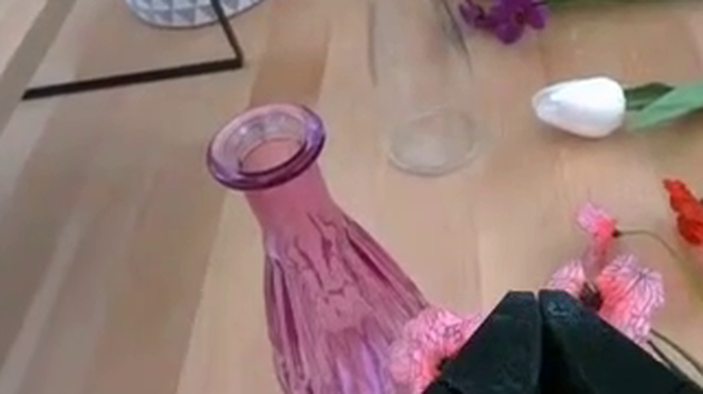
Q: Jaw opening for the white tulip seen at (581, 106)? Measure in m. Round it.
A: 0.03 metres, roughly.
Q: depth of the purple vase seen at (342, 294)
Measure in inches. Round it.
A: Roughly 10 inches from the viewpoint.
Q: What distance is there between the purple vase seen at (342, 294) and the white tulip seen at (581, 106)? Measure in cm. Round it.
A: ~19 centimetres
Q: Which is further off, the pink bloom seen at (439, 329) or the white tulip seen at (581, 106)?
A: I'd go with the white tulip.
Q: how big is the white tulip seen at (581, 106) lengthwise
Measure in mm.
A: My estimate is 48 millimetres.
